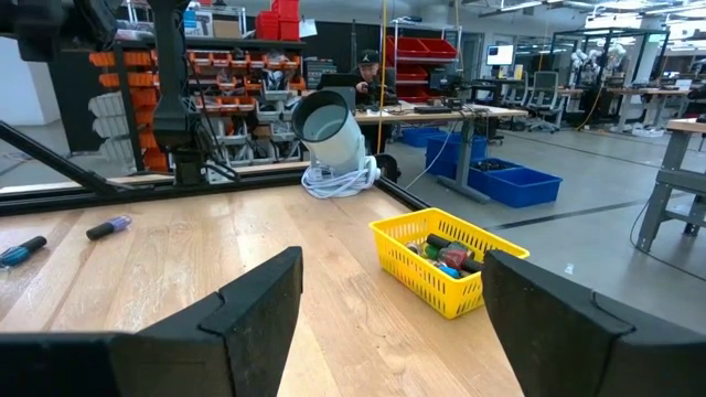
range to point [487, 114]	2.64 m
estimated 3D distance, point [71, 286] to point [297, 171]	0.47 m
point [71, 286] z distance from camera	0.40 m
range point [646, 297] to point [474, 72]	3.99 m
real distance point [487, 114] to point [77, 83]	3.70 m
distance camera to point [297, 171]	0.80 m
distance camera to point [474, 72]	5.01 m
